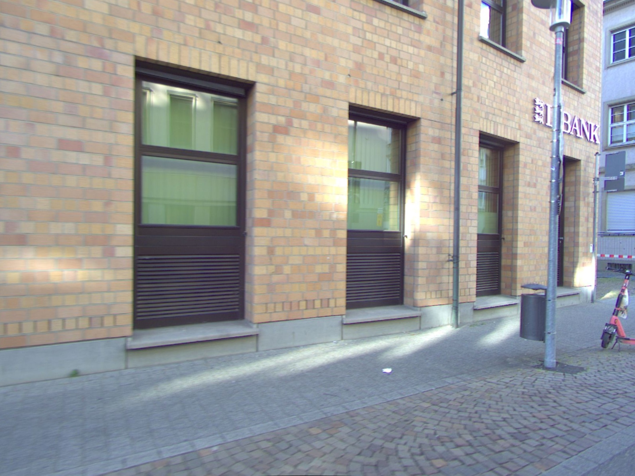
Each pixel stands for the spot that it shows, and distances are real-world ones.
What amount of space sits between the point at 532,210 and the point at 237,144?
22.2 ft

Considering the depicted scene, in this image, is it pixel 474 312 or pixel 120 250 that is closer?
pixel 120 250

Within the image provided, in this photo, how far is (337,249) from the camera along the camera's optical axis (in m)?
5.92

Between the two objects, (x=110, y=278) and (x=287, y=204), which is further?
(x=287, y=204)

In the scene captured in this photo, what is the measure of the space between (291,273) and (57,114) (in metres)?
3.31

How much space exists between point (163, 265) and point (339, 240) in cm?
252

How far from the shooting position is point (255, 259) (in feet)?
17.2

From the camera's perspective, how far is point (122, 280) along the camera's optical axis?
14.4 feet

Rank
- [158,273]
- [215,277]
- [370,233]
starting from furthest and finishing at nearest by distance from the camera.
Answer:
[370,233], [215,277], [158,273]

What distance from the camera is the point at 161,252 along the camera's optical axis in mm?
5017

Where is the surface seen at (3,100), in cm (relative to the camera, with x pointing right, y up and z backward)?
(-314, 132, -384)

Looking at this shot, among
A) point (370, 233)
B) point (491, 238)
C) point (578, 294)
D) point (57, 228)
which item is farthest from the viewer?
point (578, 294)

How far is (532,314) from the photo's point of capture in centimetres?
537

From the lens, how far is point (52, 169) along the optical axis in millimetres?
4065

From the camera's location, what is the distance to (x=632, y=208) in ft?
64.1

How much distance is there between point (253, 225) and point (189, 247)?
0.89 meters

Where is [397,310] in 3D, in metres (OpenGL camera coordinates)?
(1.34, -1.16, -6.55)

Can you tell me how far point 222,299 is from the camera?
539 centimetres

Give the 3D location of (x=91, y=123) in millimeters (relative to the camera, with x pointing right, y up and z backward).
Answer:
(-2498, 1212, -4275)

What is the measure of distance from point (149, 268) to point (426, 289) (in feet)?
14.8

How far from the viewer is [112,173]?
14.3 ft

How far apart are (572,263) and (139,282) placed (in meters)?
10.3

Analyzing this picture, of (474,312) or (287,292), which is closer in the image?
(287,292)
